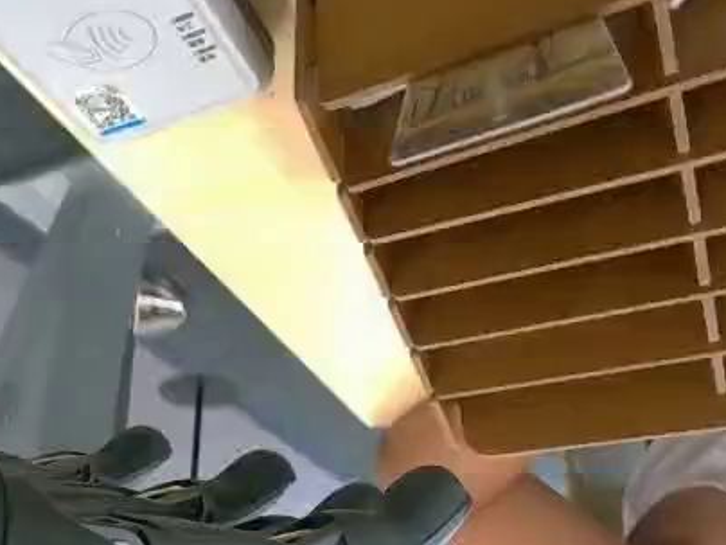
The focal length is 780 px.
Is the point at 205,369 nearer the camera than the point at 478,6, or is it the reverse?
The point at 478,6.

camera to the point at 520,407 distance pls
33.0 cm.

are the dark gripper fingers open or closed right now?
open, fingers stretched out

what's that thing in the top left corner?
it's a white contactless reader with a tap symbol and a qr code on it.

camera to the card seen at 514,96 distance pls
19.7 cm.

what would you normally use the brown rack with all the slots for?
it's for holding and sorting small flat things.

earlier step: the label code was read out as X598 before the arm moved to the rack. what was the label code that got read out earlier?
X598

